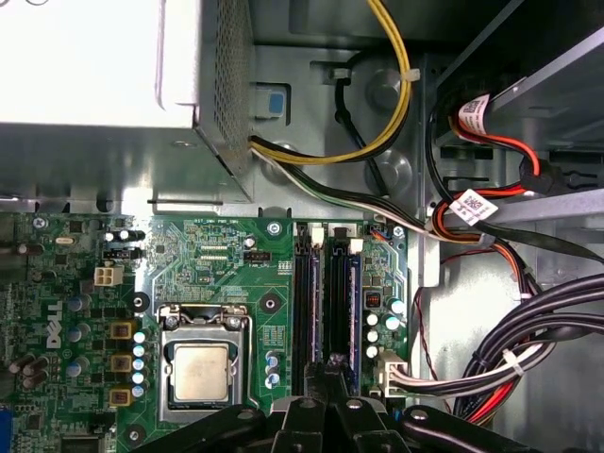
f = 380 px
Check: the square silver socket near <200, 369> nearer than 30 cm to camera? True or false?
True

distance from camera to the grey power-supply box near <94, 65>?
I'd estimate 7.5 cm.

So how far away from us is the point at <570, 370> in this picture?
Around 24.4 cm.

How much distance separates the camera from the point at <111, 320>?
Looks like 21.1 cm.

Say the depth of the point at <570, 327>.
The camera is 16.0 cm from the point at <570, 327>.

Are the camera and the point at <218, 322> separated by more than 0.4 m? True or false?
False

